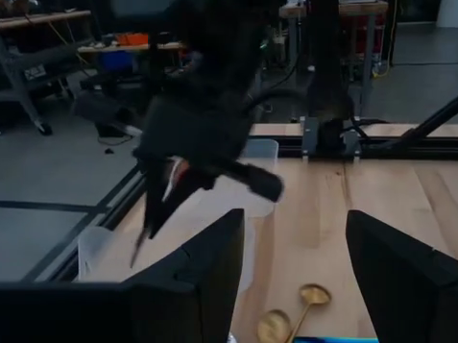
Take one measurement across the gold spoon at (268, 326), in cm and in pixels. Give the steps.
True size ≈ 3.7 cm
Opposite edges: (257, 326), (290, 326)
Size in pixels = 290 - 257 = 33 px
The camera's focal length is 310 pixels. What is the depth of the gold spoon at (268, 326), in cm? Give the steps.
Depth = focal length * true size / size in pixels = 310 * 3.7 / 33 = 34.8 cm
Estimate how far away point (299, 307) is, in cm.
37.8
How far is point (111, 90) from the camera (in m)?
2.819
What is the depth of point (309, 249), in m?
0.459
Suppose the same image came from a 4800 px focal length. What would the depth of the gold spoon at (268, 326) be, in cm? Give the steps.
Depth = focal length * true size / size in pixels = 4800 * 3.7 / 33 = 538.2 cm
